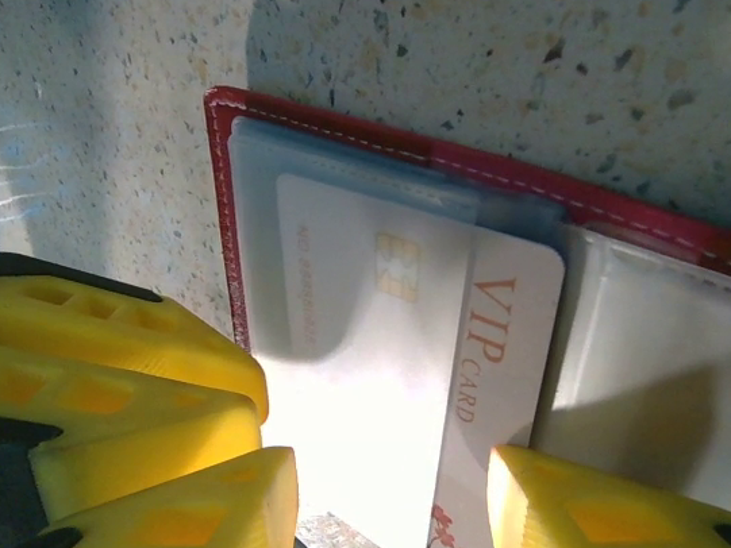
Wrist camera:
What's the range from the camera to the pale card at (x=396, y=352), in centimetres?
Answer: 10.2
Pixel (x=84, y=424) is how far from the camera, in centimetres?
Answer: 8.1
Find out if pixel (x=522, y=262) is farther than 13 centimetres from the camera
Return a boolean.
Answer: false
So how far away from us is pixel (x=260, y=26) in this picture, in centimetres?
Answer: 10.7
